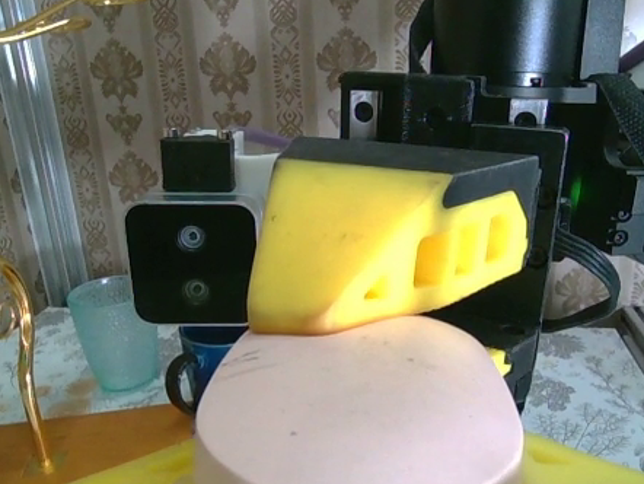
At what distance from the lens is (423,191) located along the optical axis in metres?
0.096

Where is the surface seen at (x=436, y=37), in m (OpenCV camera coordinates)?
(0.044, -0.079, 0.219)

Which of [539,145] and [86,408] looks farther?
[86,408]

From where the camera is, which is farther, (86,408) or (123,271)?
(123,271)

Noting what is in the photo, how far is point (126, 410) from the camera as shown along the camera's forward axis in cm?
49.5

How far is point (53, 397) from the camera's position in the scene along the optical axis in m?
0.551

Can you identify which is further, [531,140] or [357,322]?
[531,140]

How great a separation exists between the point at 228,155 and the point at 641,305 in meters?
0.643

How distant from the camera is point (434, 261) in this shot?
102 mm

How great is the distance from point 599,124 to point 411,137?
11.1cm

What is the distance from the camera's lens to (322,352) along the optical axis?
0.079m

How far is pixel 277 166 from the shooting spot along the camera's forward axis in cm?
10.7

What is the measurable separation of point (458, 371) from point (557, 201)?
0.078 m

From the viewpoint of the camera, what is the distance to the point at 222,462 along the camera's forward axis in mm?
58

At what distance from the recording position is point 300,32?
2.118 feet

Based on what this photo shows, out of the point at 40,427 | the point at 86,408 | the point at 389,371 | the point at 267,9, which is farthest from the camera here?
the point at 267,9

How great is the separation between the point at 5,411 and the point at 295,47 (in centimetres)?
47.6

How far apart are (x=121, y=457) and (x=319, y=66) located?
1.477ft

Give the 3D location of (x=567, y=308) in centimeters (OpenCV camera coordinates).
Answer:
(30.1, 8.1, 67.8)

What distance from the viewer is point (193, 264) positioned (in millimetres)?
180

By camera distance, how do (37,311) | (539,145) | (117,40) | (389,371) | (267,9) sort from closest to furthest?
(389,371) < (539,145) < (267,9) < (117,40) < (37,311)

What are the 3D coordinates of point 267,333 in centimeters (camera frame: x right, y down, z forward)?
(-0.8, 1.4, 8.8)
